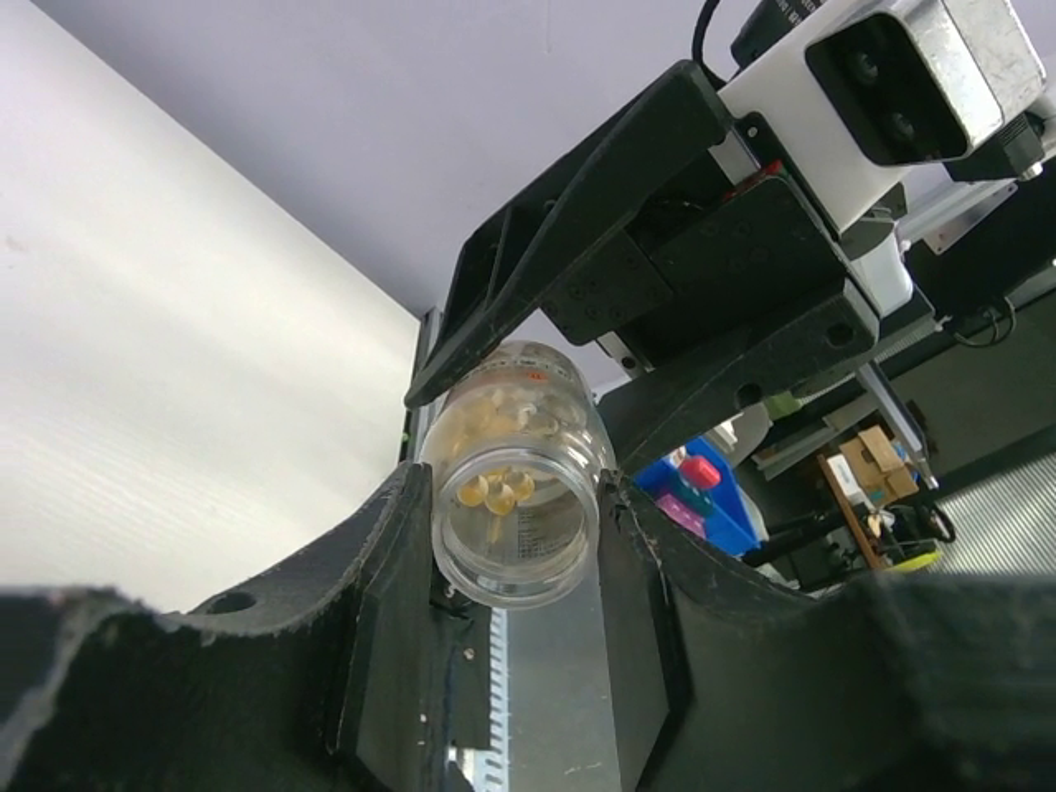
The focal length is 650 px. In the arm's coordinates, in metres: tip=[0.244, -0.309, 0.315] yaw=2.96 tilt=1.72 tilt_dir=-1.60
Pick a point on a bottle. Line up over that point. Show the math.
Bottle: pixel (518, 449)
Spot straight below the gripper: (514, 478)
Gap right in the picture ≈ -0.009 m
Gap up in the picture ≈ -0.006 m (measured parallel to the ground, though from here the point appears above the landing spot)
Picture right, in the arm's axes = (cos(yaw), sin(yaw)) = (cos(2.96), sin(2.96)) = (-0.984, 0.181)
Picture up, in the arm's axes = (-sin(yaw), cos(yaw)) = (-0.181, -0.984)
Move = gap right × picture right + gap up × picture up = -0.009 × (-0.984, 0.181) + (-0.006) × (-0.181, -0.984) = (0.010, 0.004) m
New position = tip + move = (0.244, -0.309) + (0.010, 0.004) = (0.254, -0.305) m
Distance to move = √(0.010² + 0.004²) = 0.011 m
Lined up to begin with (within 0.02 m)? 0.011 < 0.02, so yes
